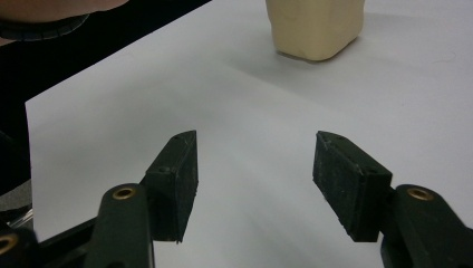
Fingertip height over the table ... 6.7 centimetres
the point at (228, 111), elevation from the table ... 0.0 centimetres
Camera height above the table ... 15.0 centimetres
